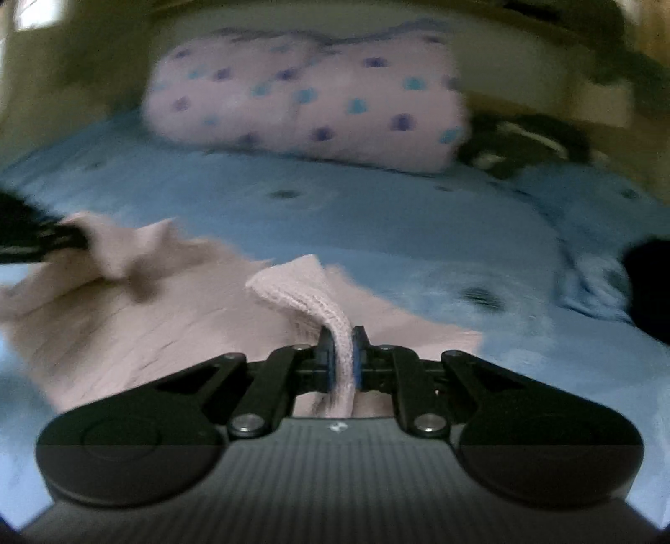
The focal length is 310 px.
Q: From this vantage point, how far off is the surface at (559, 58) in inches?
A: 33.0 inches.
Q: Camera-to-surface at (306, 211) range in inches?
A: 19.1 inches.
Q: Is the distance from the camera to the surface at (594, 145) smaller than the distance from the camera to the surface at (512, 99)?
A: Yes.
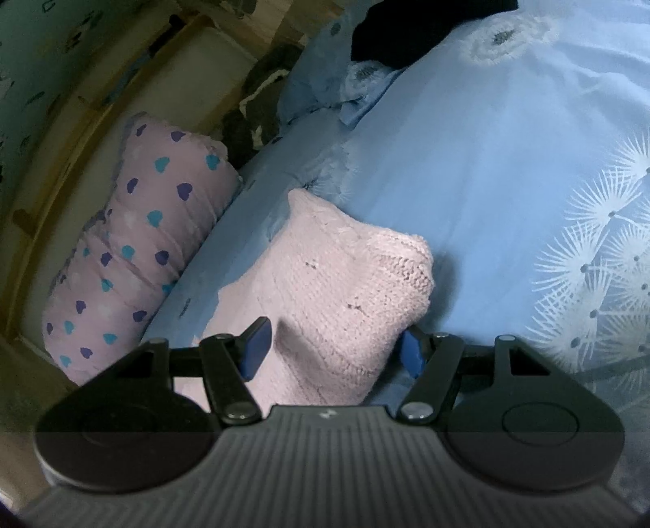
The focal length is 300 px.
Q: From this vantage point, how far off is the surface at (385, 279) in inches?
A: 4.7 inches.
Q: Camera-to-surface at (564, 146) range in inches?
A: 4.8 inches.
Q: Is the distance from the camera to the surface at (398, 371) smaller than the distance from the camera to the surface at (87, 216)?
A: Yes.
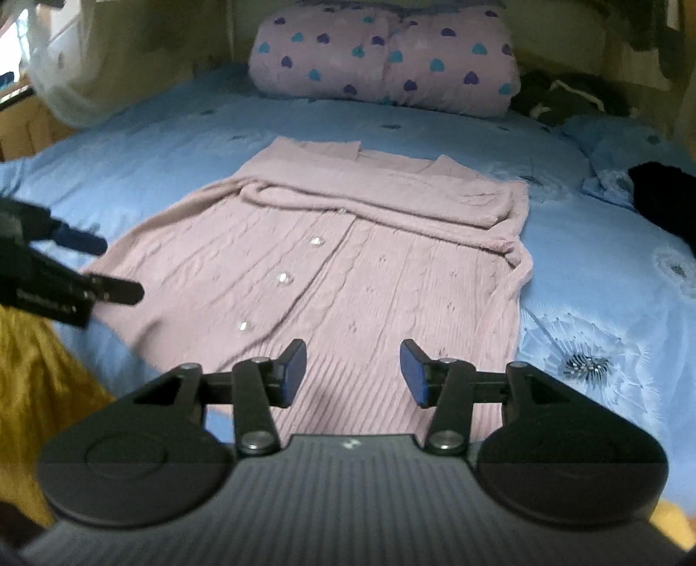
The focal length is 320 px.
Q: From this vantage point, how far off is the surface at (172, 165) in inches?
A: 21.0 inches.
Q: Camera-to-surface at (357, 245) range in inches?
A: 12.6 inches.
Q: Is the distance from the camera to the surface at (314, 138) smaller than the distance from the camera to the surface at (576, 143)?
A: Yes.
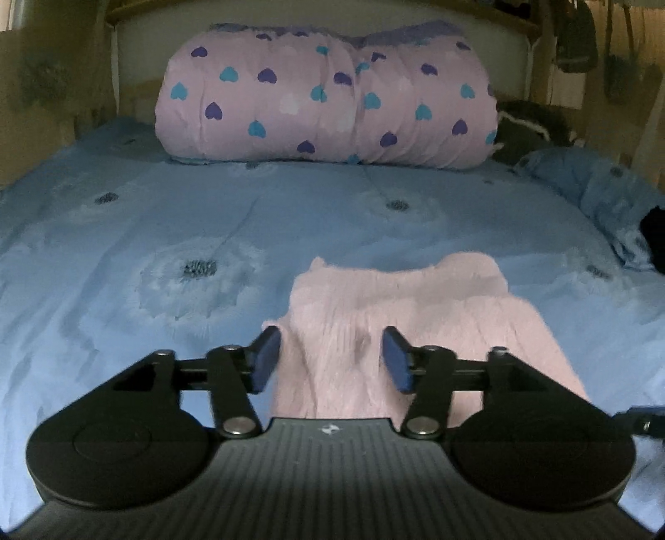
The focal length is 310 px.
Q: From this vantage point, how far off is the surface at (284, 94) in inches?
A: 23.7 inches.
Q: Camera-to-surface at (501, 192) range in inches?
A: 26.5 inches.
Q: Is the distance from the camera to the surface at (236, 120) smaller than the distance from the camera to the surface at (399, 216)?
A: No.
